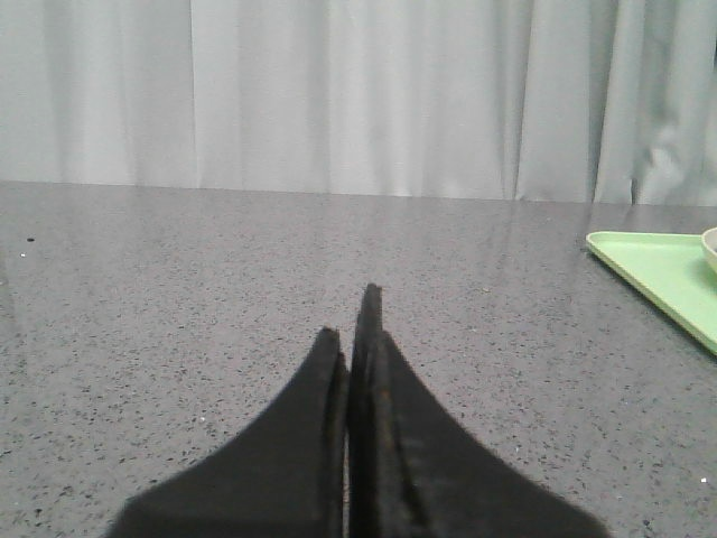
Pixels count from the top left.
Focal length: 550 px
farthest of the spot at (143, 169) and the spot at (131, 370): the spot at (143, 169)
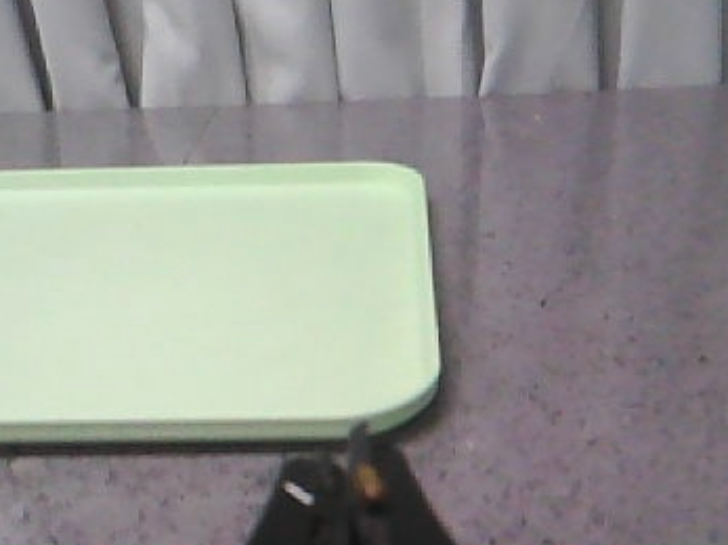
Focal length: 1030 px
farthest of the spot at (357, 384) and the spot at (347, 91): the spot at (347, 91)
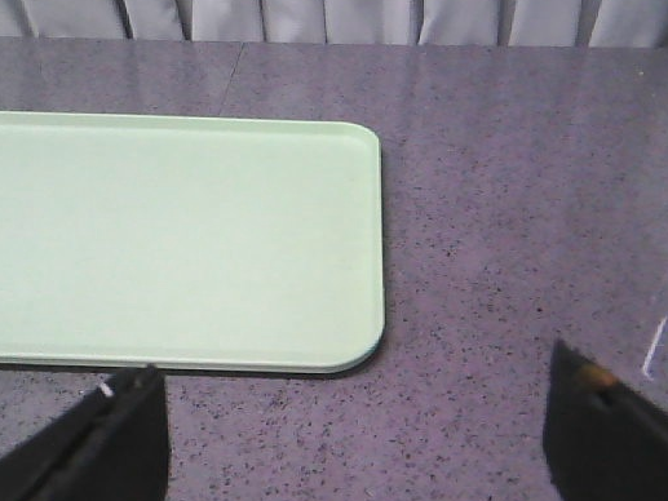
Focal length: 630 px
farthest of the spot at (421, 279) and the spot at (52, 74): the spot at (52, 74)
